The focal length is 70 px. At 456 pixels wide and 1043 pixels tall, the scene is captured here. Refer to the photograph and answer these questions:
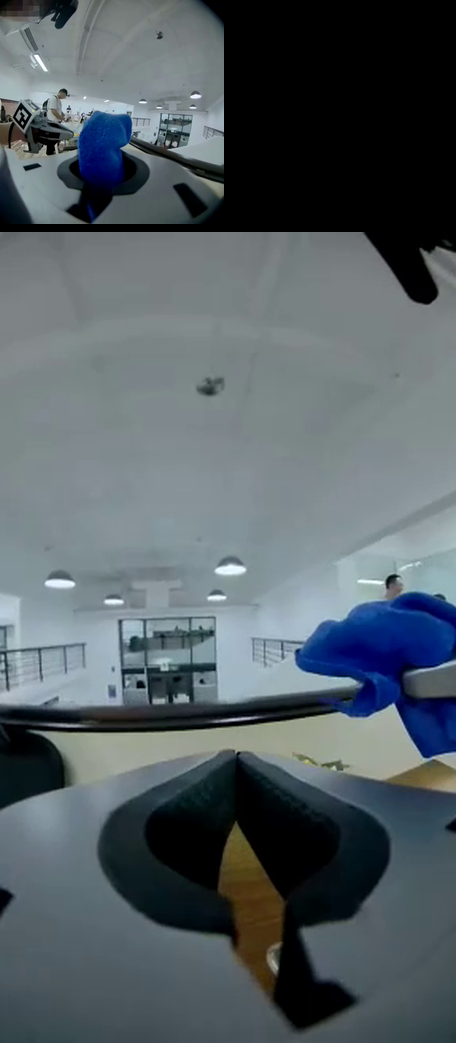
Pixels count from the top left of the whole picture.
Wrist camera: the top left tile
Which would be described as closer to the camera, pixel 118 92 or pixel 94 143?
pixel 94 143

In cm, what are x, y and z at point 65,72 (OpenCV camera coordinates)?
(-259.5, -226.8, 284.6)

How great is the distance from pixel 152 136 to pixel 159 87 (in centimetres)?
445.0

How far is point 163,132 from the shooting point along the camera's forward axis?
518.8cm

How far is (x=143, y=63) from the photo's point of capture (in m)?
2.400

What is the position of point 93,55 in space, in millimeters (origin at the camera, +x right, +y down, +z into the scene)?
(-697, -2327, 2117)

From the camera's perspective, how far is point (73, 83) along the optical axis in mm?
3285

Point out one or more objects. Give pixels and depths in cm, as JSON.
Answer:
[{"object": "blue cloth", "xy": [101, 145], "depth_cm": 6.5}]

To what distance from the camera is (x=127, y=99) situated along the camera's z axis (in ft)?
15.135

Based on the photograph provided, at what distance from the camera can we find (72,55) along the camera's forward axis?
190.1 cm

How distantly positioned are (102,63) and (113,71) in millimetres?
725

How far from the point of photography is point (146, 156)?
0.065 metres

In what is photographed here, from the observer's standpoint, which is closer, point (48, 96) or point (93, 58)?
point (93, 58)

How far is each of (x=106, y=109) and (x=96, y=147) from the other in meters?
5.314

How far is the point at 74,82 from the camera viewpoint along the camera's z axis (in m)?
3.278

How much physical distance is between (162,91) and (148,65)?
275.4 centimetres

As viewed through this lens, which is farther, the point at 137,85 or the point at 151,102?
the point at 151,102

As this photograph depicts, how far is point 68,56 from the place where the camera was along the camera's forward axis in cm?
189.2
